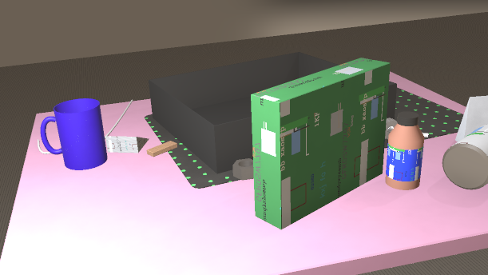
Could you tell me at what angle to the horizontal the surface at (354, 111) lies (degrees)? 90 deg
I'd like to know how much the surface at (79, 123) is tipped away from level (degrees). 89 deg
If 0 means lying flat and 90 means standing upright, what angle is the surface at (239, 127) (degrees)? 90 deg
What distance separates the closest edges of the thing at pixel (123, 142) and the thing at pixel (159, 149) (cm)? 2 cm
